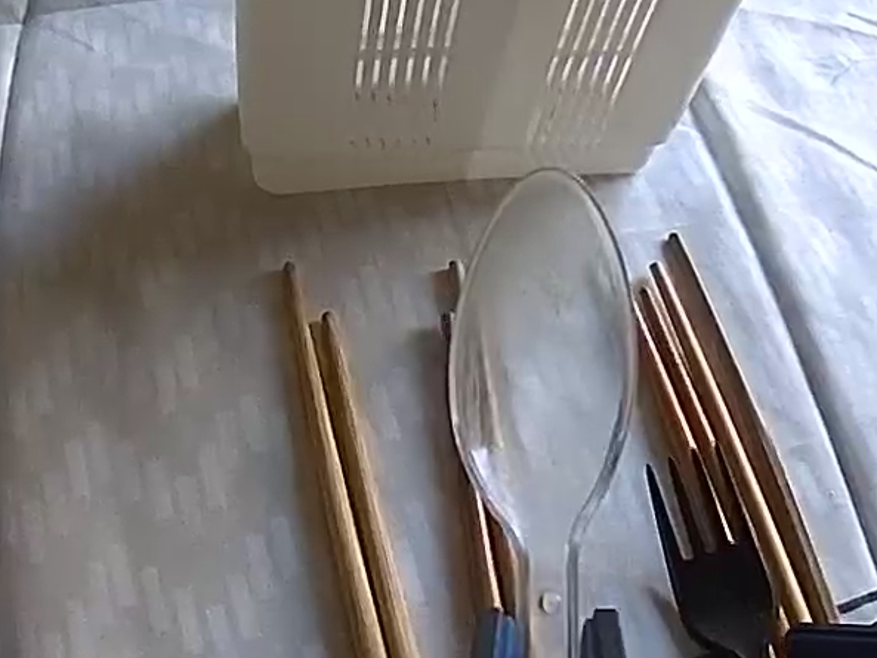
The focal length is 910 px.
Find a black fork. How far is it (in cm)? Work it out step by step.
Location: (718, 586)
Opposite edges: (668, 579), (758, 554)
Size in pixels = √((758 − 668)² + (579 − 554)²) = 93 px
Actual size ≈ 2.5 cm
Distance from the camera = focal length × actual size / size in pixels = 910 × 2.5 / 93 = 24.5 cm
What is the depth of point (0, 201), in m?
0.241
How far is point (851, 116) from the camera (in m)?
0.347
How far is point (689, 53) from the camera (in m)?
0.246
